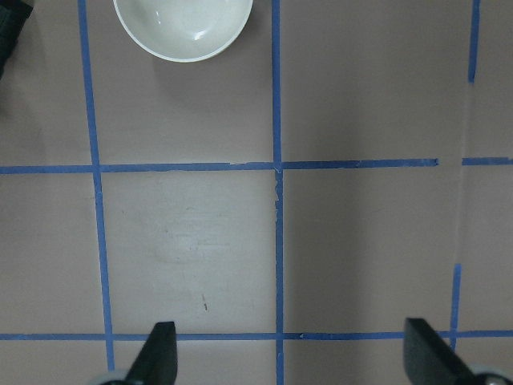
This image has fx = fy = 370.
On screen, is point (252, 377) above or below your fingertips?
Below.

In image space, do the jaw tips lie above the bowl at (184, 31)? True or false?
False.

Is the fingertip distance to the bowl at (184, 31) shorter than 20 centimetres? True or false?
False.

